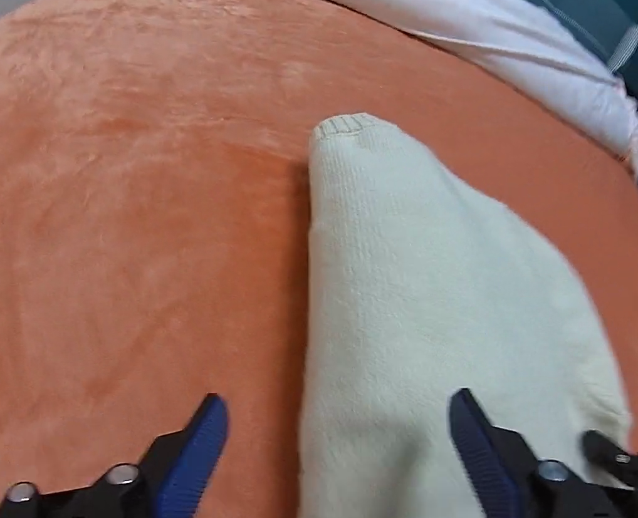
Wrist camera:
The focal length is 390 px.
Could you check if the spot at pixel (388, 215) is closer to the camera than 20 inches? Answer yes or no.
Yes.
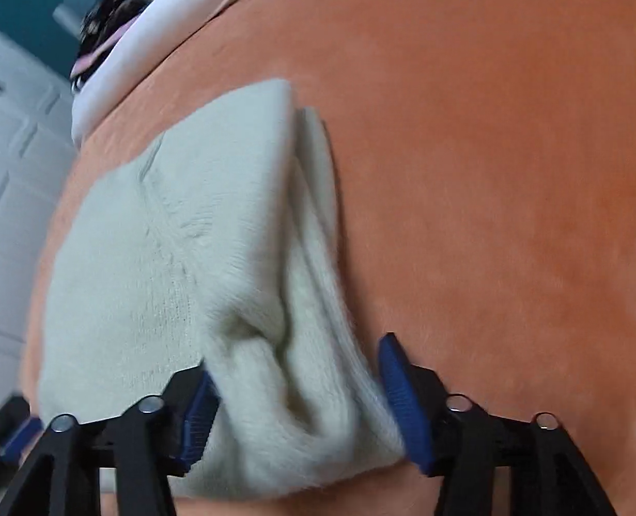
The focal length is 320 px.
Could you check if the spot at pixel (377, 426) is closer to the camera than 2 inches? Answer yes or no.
No.
